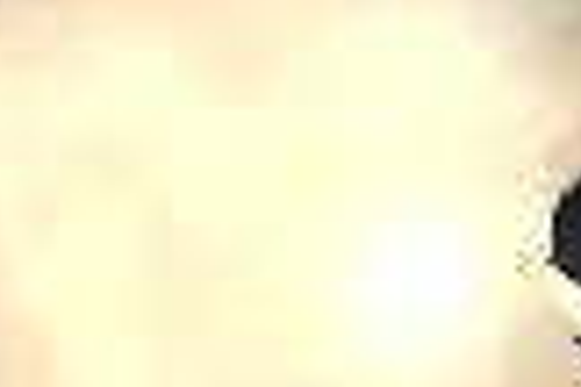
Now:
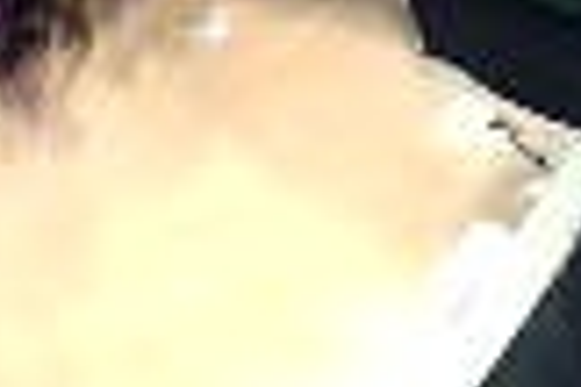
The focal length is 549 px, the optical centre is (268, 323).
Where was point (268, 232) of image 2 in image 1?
[338, 28]
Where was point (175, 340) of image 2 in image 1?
[215, 183]
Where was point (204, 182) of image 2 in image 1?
out of view
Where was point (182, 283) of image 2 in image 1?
[224, 109]
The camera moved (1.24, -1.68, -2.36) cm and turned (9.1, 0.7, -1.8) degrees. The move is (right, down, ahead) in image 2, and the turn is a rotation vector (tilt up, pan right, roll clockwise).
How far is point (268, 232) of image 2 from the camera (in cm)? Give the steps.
In image 1: (338, 28)
Lens distortion: too large to triangulate
Depth ≈ 11.9 cm
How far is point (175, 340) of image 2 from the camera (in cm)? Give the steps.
In image 1: (215, 183)
Lens distortion: small
With the camera's turn undone = (215, 183) rotated by (-9.1, -0.7, 1.8) degrees = (213, 271)
Shift in y = 271 - 340 = -69 px
Pixels from centre = 271 - 323 = -52 px
Depth = (focal length * move down - pixels from centre * move ahead) / shift = (549 * (-1.68) - (-52) * (-2.36)) / (-69) = (-922.32 - 122.72) / (-69) = -1045.04 / (-69) = 15.1 cm
